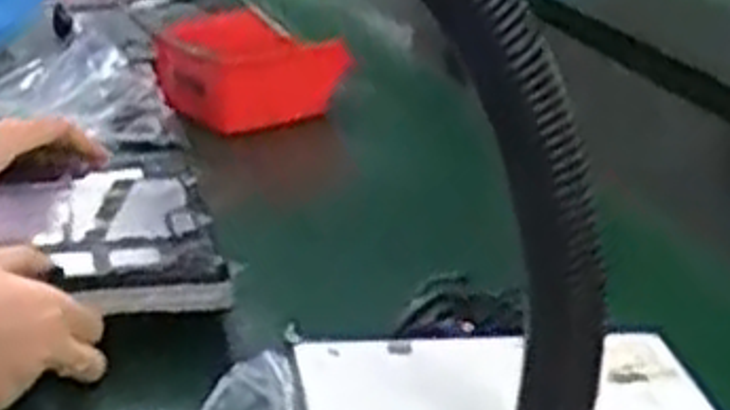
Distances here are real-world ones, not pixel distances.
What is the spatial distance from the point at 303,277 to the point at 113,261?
0.472 feet

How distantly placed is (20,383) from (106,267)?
0.098m

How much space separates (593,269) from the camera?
475mm

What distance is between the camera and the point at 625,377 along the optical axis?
22.91 inches

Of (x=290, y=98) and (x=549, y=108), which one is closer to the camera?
(x=549, y=108)

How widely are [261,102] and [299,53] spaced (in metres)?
0.052

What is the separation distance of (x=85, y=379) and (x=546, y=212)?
0.366 metres

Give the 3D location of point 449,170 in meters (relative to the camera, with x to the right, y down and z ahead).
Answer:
(0.055, -0.023, 0.927)

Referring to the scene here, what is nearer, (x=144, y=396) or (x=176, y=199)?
(x=144, y=396)

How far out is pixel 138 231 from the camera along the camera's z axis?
2.865 feet

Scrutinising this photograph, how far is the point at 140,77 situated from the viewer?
1.161 metres

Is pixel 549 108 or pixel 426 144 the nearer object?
pixel 549 108

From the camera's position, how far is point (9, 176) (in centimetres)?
95.5

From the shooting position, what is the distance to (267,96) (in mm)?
1170

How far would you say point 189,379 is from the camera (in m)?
0.757

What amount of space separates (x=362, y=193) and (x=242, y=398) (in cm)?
29.3

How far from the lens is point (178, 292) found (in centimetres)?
78.8

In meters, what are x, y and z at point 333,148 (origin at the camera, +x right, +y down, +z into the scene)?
(-0.024, -0.043, 1.054)

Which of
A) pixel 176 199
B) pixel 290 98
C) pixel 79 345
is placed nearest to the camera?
pixel 79 345

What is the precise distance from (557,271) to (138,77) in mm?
748

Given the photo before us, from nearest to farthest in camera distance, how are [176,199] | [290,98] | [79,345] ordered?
[79,345]
[176,199]
[290,98]

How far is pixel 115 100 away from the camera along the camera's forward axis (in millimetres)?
1153

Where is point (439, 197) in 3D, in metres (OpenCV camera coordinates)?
(0.048, -0.005, 0.914)
